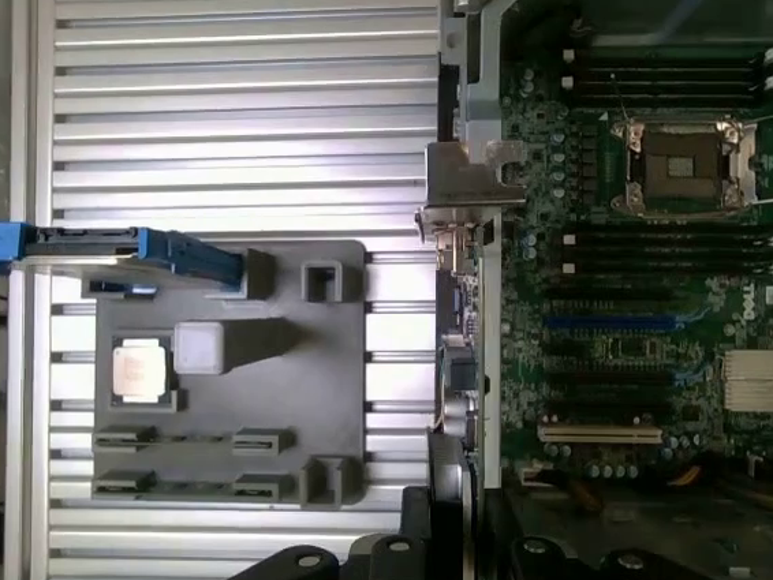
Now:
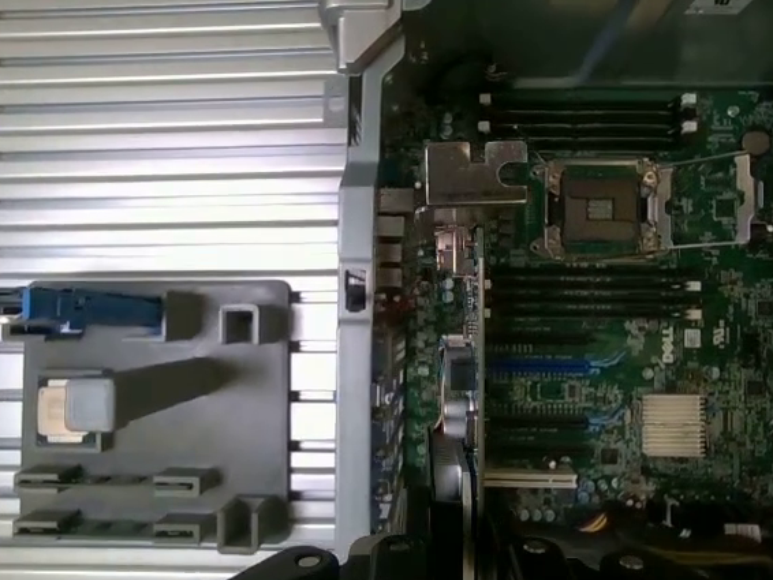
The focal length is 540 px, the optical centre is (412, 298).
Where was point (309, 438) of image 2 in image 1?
[383, 399]
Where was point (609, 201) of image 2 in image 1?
[690, 158]
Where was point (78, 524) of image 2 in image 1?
[154, 485]
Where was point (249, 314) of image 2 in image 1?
[331, 271]
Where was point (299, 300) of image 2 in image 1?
[374, 261]
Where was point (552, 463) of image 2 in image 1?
[636, 419]
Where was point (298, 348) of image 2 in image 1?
[371, 309]
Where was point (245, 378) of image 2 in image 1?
[319, 339]
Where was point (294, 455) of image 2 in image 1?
[369, 415]
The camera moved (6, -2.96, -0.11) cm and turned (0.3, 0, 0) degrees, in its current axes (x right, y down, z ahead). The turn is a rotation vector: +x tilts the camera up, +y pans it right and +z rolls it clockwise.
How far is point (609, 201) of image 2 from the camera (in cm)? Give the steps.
In image 1: (690, 158)
Lens distortion: small
Corrected for the turn = (690, 158) rotated by (-0.3, 0, 0) degrees = (690, 161)
Disparity in x = 690 - 609 = 81 px
Pixels from centre = 690 - 412 = 278 px
Depth = (focal length · move right - pixels from centre · move ahead) / disparity = (540 · 6 - 278 · (-0.11)) / 81 = (3240 - (-30.58)) / 81 = 3270.58 / 81 = 40.4 cm
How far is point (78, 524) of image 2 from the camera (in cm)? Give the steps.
In image 1: (154, 485)
Lens distortion: small
Corrected for the turn = (154, 485) rotated by (-0.3, 0, 0) degrees = (154, 488)
Disparity in x = 154 - 78 = 76 px
Pixels from centre = 154 - 412 = -258 px
Depth = (focal length · move right - pixels from centre · move ahead) / disparity = (540 · 6 - (-258) · (-0.11)) / 76 = (3240 - 28.38) / 76 = 3211.62 / 76 = 42.3 cm
